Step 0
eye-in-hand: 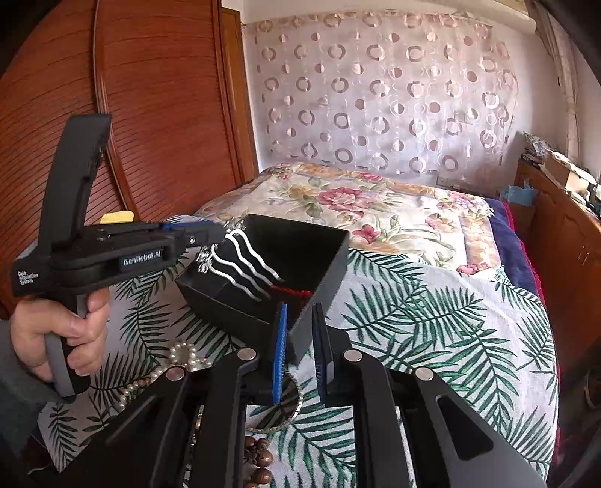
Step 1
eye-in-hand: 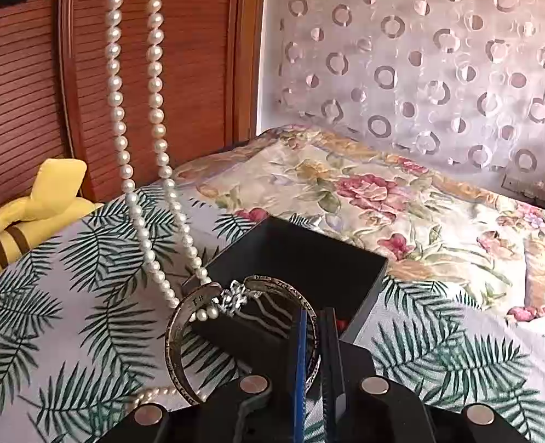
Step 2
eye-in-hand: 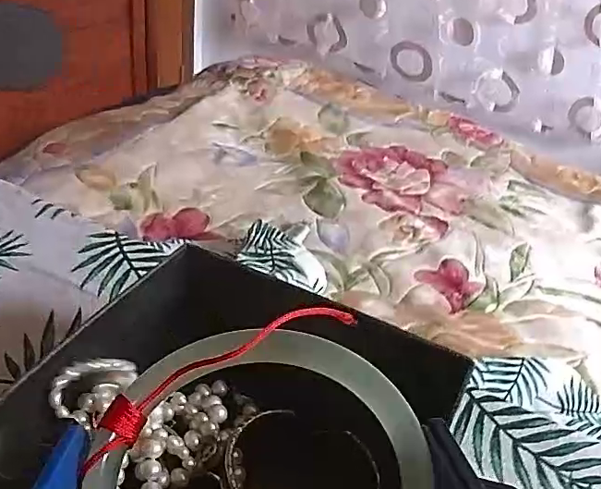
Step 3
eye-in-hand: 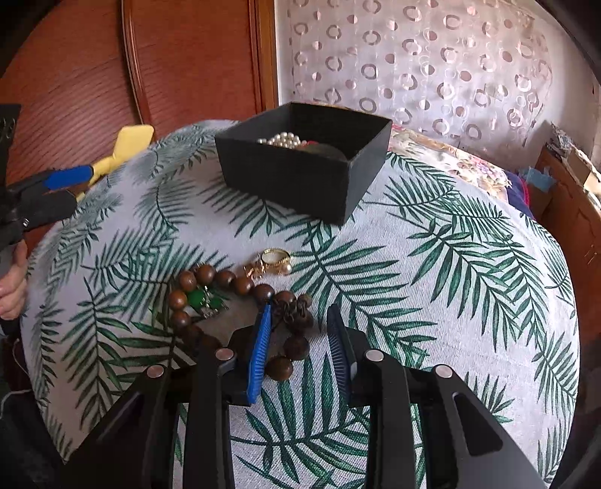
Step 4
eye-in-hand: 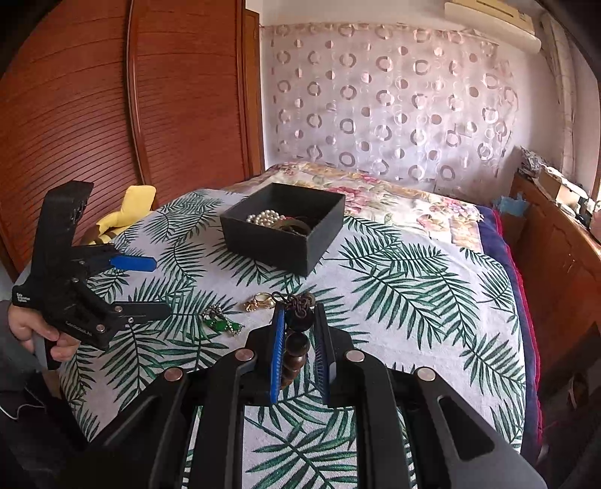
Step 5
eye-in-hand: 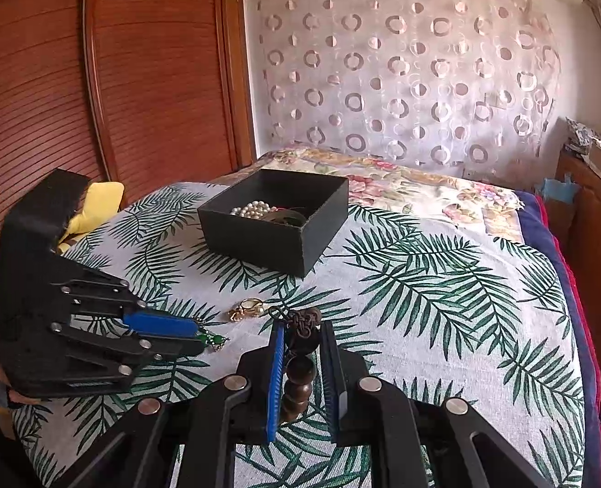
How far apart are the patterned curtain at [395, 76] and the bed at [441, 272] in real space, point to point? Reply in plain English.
Straight-line distance, the patterned curtain at [395, 76] to the bed at [441, 272]: 75.3 in.
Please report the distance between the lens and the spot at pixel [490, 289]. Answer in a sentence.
The z-distance from the camera to the spot at pixel [490, 289] is 9.2 in.
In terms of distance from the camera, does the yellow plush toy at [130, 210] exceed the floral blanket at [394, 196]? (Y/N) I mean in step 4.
N.
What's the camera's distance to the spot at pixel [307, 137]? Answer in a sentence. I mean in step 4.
The camera is separated from the spot at pixel [307, 137] by 80.9 in.
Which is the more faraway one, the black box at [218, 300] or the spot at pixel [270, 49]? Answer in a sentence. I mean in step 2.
From the camera's viewpoint, the farther of the black box at [218, 300] and the spot at pixel [270, 49] is the spot at pixel [270, 49].
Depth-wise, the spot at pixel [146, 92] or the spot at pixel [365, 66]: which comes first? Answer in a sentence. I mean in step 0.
Between the spot at pixel [146, 92] and the spot at pixel [365, 66], the one closer to the camera is the spot at pixel [146, 92].
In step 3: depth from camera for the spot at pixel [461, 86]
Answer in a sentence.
The camera is separated from the spot at pixel [461, 86] by 42.4 in.
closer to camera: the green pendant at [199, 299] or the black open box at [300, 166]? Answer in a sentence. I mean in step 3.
Between the green pendant at [199, 299] and the black open box at [300, 166], the lens is nearest to the green pendant.
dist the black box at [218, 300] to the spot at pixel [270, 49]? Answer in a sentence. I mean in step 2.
Taking depth into account, the black box at [218, 300] and the spot at pixel [270, 49] are 81.7 in apart.
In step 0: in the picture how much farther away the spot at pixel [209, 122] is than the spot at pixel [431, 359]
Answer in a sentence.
The difference in camera distance, the spot at pixel [209, 122] minus the spot at pixel [431, 359], is 33.0 in.
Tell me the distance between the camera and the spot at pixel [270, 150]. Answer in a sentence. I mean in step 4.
In camera coordinates, the spot at pixel [270, 150] has a depth of 90.3 in.
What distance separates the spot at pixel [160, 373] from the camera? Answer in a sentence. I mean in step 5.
The distance between the lens and the spot at pixel [160, 373] is 7.3 in.
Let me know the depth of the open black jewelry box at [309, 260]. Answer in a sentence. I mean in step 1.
The estimated depth of the open black jewelry box at [309, 260] from the camera is 12.7 in.
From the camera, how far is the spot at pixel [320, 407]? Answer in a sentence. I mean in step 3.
The spot at pixel [320, 407] lies at roughly 3.9 in from the camera.
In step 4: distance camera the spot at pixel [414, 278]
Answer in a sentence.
The depth of the spot at pixel [414, 278] is 10.4 in.
